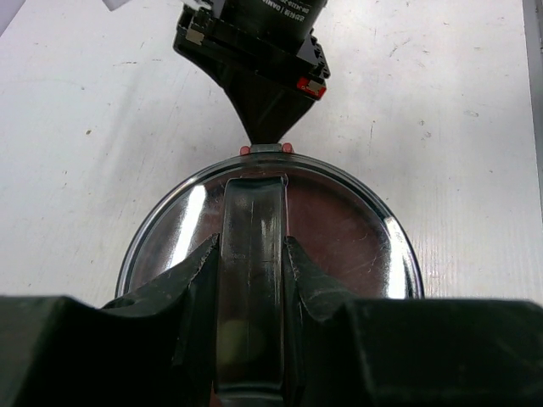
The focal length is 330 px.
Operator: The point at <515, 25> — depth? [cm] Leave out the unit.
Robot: 37.7
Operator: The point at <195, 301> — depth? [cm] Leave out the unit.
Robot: 8.2
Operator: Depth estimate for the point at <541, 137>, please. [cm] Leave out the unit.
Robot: 32.4
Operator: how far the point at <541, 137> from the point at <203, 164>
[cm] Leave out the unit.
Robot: 34.0
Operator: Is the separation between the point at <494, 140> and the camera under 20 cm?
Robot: No.
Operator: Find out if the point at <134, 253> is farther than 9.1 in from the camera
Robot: No.
